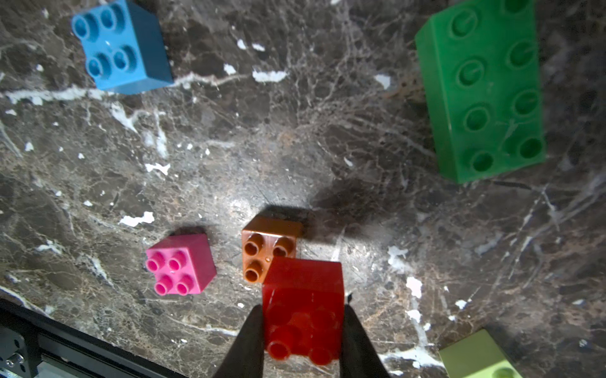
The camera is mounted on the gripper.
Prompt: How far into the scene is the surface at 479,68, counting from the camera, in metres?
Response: 0.079

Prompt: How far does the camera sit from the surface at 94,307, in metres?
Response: 0.192

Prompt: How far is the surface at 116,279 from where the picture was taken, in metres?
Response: 0.176

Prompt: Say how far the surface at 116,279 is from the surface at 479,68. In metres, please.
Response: 0.264

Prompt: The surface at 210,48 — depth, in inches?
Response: 4.5

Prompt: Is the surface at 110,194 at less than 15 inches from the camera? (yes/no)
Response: Yes

